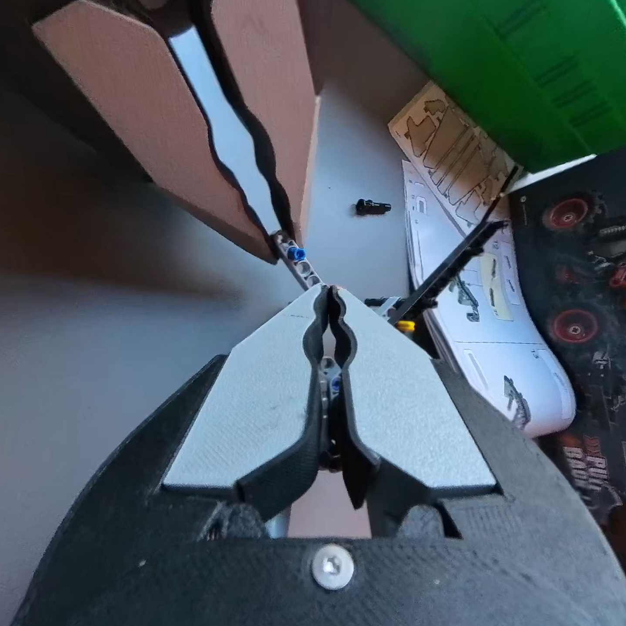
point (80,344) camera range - 13.9 centimetres
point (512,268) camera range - 28.9 centimetres
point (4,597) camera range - 12.0 centimetres
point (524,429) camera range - 21.2 centimetres
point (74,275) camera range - 14.2 centimetres
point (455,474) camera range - 6.4 centimetres
